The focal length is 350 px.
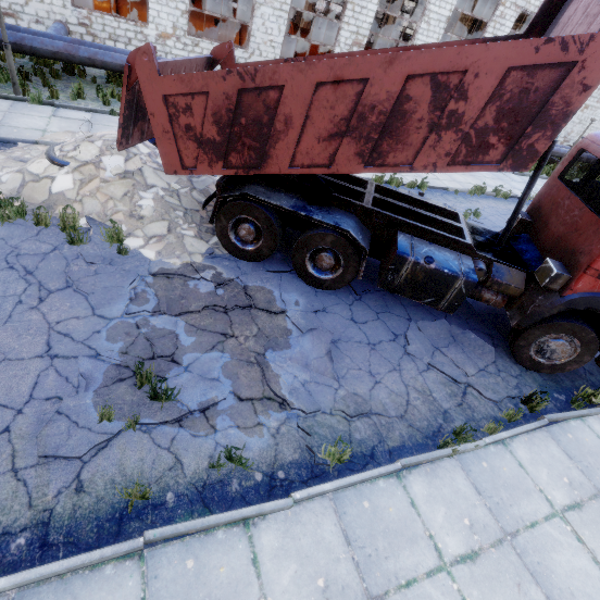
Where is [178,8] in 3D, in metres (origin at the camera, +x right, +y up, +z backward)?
(-5.23, 12.54, -14.35)

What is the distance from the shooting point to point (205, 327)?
541 centimetres

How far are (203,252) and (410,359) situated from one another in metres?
4.30

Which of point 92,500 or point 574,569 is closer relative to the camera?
point 92,500

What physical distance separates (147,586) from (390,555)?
2.44m

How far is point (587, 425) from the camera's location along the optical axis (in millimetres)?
6217

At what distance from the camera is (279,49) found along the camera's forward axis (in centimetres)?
1681

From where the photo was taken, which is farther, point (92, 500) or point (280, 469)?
point (280, 469)

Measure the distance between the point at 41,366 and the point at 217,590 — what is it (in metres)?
3.22

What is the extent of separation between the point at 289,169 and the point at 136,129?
3.03 m

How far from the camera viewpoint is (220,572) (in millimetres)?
3307

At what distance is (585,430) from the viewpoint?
6103mm

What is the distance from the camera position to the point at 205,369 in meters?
4.86

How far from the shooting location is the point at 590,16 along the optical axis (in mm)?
4770

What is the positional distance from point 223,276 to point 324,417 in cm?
307

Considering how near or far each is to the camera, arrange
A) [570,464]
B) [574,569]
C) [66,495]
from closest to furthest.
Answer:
[66,495]
[574,569]
[570,464]

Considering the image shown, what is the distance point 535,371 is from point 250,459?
5.68 m

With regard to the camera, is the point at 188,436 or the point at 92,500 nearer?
the point at 92,500

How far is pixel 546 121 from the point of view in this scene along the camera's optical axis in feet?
14.2

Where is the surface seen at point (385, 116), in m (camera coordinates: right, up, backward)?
(1.13, 2.46, -4.66)

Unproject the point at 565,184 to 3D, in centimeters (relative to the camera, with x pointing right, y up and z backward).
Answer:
(540, 237, -731)

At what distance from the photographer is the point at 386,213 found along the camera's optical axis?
20.7 ft

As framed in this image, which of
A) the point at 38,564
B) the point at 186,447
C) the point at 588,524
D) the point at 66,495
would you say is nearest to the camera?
the point at 38,564
